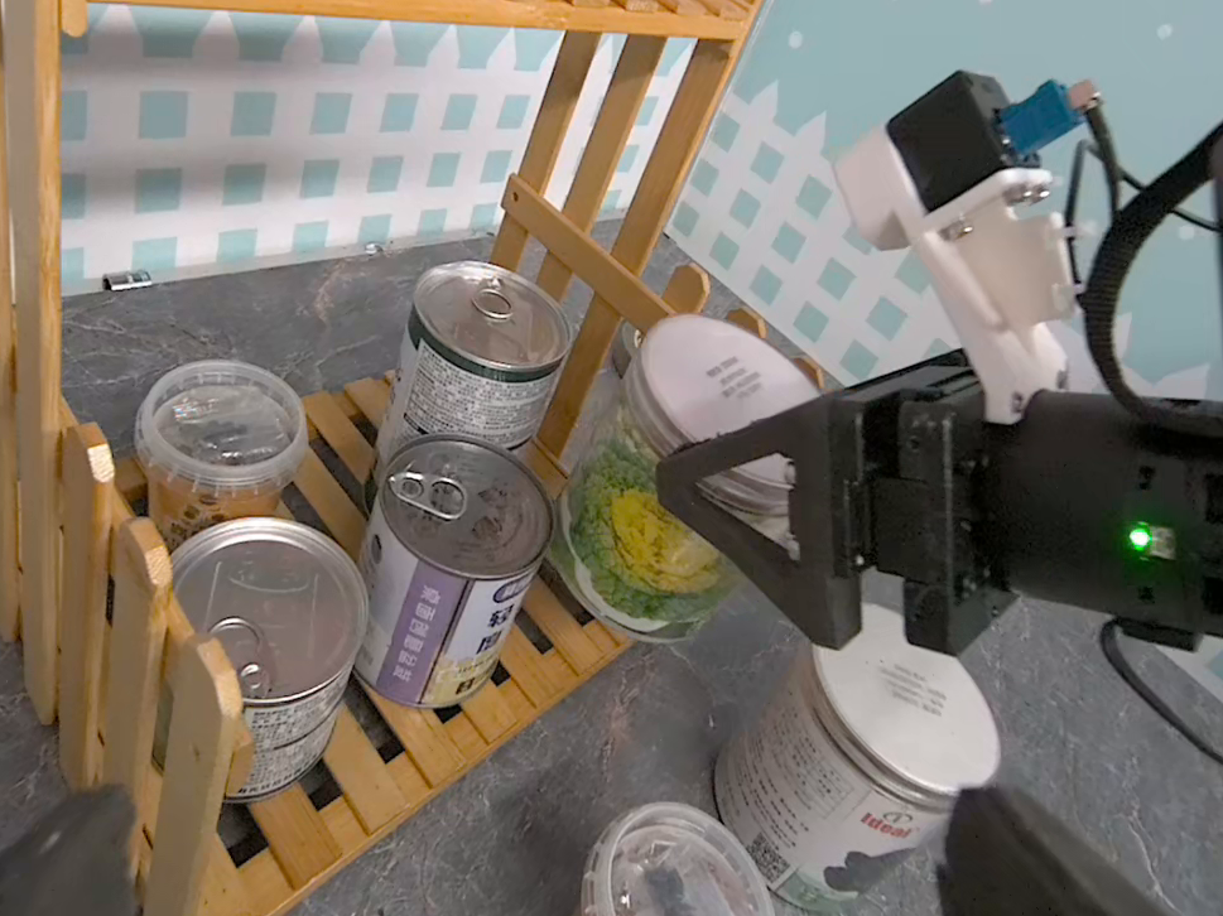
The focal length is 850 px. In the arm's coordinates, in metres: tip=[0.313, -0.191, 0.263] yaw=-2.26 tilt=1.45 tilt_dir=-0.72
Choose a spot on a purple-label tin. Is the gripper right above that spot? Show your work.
Purple-label tin: pixel (452, 563)
Going straight down, the gripper lands: below the image
Gap right in the image ≈ 0.013 m
Gap up in the image ≈ 0.175 m
Image right, in the arm's axes = (cos(yaw), sin(yaw)) = (cos(-2.26), sin(-2.26)) = (-0.636, -0.772)
Image up, in the arm's axes = (-sin(yaw), cos(yaw)) = (0.772, -0.636)
Move = gap right × image right + gap up × image up = 0.013 × (-0.636, -0.772) + 0.175 × (0.772, -0.636) = (0.127, -0.121) m
Goal = tip + move = (0.313, -0.191) + (0.127, -0.121) = (0.440, -0.312) m
Distance to move = √(0.127² + (-0.121)²) = 0.175 m
Lined up (within 0.02 m)? 0.175 ≥ 0.02, so no
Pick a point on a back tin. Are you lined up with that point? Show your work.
Back tin: pixel (486, 355)
Going straight down, the gripper lands: below the image
Gap right in the image ≈ 0.012 m
Gap up in the image ≈ 0.252 m
Image right, in the arm's axes = (cos(yaw), sin(yaw)) = (cos(-2.26), sin(-2.26)) = (-0.636, -0.772)
Image up, in the arm's axes = (-sin(yaw), cos(yaw)) = (0.772, -0.636)
Move = gap right × image right + gap up × image up = 0.012 × (-0.636, -0.772) + 0.252 × (0.772, -0.636) = (0.187, -0.170) m
Goal = tip + move = (0.313, -0.191) + (0.187, -0.170) = (0.500, -0.361) m
Distance to move = √(0.187² + (-0.170)²) = 0.253 m
Lined up (within 0.02 m)? 0.253 ≥ 0.02, so no
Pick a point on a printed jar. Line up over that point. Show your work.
Printed jar: pixel (856, 758)
Going straight down, the gripper lands: below the image
Gap right in the image ≈ 0.181 m
Gap up in the image ≈ 0.142 m
Image right, in the arm's axes = (cos(yaw), sin(yaw)) = (cos(-2.26), sin(-2.26)) = (-0.636, -0.772)
Image up, in the arm's axes = (-sin(yaw), cos(yaw)) = (0.772, -0.636)
Move = gap right × image right + gap up × image up = 0.181 × (-0.636, -0.772) + 0.142 × (0.772, -0.636) = (-0.005, -0.230) m
Goal = tip + move = (0.313, -0.191) + (-0.005, -0.230) = (0.308, -0.421) m
Distance to move = √((-0.005)² + (-0.230)²) = 0.230 m
Lined up before moving (within 0.02 m)? 0.230 ≥ 0.02, so no
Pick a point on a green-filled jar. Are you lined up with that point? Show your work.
Green-filled jar: pixel (627, 536)
Going straight down, the gripper lands: below the image
Gap right in the image ≈ 0.079 m
Gap up in the image ≈ 0.192 m
Image right, in the arm's axes = (cos(yaw), sin(yaw)) = (cos(-2.26), sin(-2.26)) = (-0.636, -0.772)
Image up, in the arm's axes = (-sin(yaw), cos(yaw)) = (0.772, -0.636)
Move = gap right × image right + gap up × image up = 0.079 × (-0.636, -0.772) + 0.192 × (0.772, -0.636) = (0.098, -0.183) m
Goal = tip + move = (0.313, -0.191) + (0.098, -0.183) = (0.411, -0.374) m
Distance to move = √(0.098² + (-0.183)²) = 0.208 m
Lined up (within 0.02 m)? 0.208 ≥ 0.02, so no
